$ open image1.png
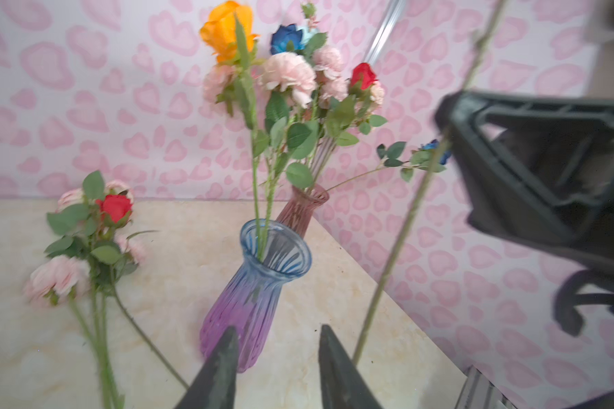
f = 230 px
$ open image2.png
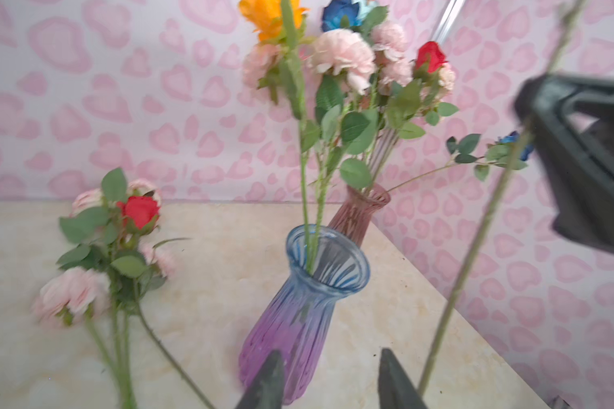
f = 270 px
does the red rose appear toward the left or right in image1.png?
left

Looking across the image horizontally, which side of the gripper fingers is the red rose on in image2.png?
left

